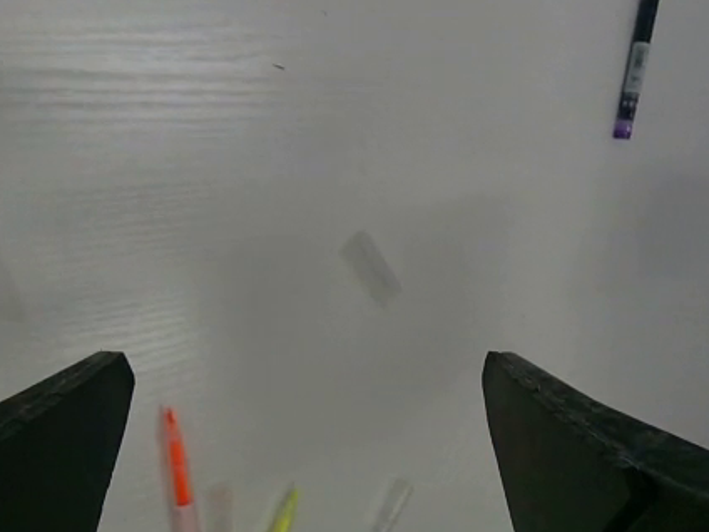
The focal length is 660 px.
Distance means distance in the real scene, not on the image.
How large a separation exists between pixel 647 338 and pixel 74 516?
18.38 inches

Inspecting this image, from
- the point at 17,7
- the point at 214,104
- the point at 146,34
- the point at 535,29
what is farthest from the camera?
the point at 535,29

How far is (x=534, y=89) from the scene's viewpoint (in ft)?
1.22

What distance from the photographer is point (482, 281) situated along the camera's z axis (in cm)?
37.5

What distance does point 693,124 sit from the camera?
474mm

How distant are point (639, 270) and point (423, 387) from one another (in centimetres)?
20.5

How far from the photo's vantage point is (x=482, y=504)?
1.360 ft

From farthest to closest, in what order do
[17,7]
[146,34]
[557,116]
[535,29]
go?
[557,116]
[535,29]
[146,34]
[17,7]

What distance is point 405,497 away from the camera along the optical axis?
1.219ft

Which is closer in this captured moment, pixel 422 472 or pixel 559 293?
pixel 422 472

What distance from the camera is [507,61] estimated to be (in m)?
0.35

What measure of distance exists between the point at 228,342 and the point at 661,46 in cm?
34.2

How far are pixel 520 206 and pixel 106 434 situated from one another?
298mm

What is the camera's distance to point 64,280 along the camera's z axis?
0.24 meters

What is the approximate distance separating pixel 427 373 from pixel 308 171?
0.14m

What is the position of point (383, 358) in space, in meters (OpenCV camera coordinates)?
(0.015, 0.049, 0.341)

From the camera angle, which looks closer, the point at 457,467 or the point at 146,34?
the point at 146,34

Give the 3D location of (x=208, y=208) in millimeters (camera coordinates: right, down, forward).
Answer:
(-60, -24, 269)

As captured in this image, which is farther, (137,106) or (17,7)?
(137,106)

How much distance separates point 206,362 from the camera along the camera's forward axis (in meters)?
0.28

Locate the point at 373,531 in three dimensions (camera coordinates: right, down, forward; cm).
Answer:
(1.1, 14.9, 36.1)

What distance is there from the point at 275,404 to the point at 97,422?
0.18m

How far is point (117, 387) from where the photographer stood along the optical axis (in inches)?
5.52
